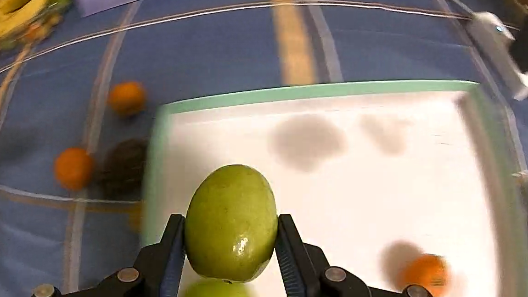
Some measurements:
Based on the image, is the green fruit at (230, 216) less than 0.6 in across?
No.
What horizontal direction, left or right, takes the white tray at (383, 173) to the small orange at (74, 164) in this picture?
Left.
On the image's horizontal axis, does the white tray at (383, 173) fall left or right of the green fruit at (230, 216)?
Right.
